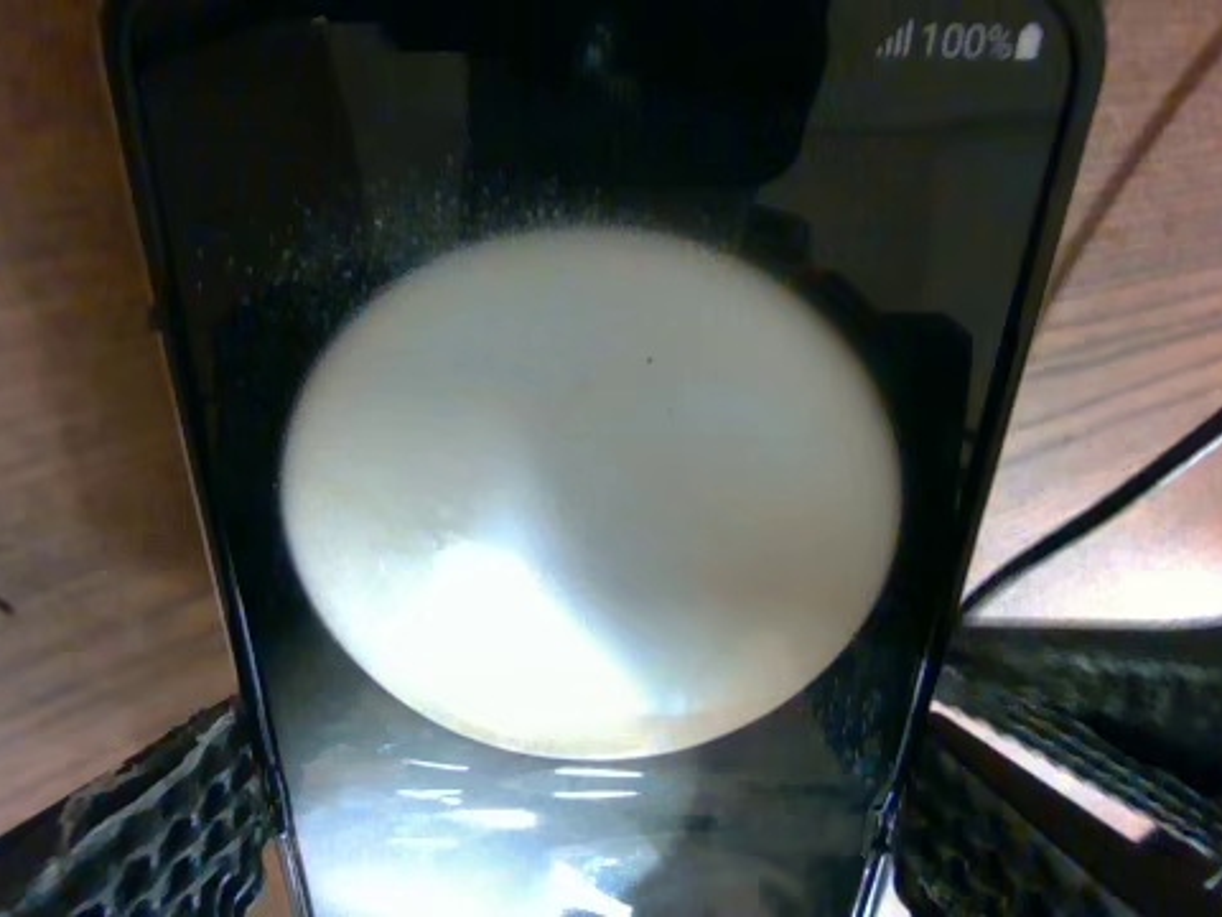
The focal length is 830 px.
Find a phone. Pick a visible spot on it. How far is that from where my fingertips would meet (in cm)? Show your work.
Where the fingertips would meet: at (590, 752), depth ≈ 9.5 cm
Phone: at (841, 138), depth ≈ 6.6 cm
Ahead = object depth - fingertip depth = 6.6 - 9.5 = -2.9 cm
Right of the fingertips ≈ 2.0 cm
Down from the fingertips ≈ -5.9 cm
Total distance = √(ahead² + right² + down²) = √((-2.9)² + 2.0² + (-5.9)²) = 6.9 cm
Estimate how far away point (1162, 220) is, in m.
0.169
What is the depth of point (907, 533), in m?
0.081
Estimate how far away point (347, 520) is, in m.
0.079
